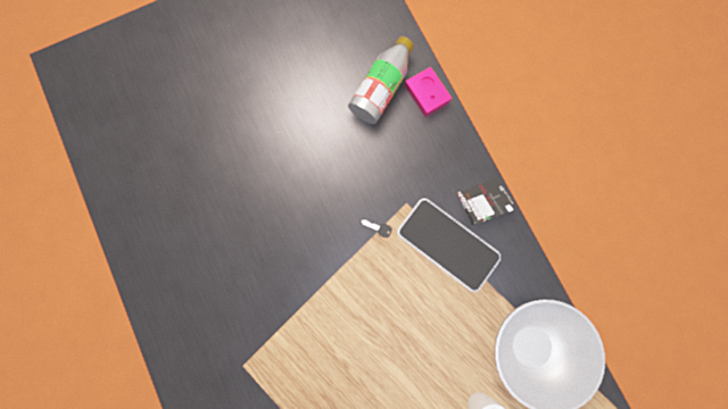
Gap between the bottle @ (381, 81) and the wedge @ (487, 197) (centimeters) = 18.0
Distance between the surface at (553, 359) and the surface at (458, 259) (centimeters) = 20.9
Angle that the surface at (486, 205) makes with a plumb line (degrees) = 68
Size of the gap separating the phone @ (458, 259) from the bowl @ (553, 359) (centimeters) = 5.6
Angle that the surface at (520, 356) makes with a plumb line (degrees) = 88
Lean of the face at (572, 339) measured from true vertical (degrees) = 40
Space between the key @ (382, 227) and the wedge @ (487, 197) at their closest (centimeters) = 12.5
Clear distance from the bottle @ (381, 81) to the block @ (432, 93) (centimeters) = 0.6
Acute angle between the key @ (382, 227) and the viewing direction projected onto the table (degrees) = 66
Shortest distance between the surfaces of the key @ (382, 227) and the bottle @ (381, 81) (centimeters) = 16.3
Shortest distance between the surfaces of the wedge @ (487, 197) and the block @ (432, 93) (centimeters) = 14.2
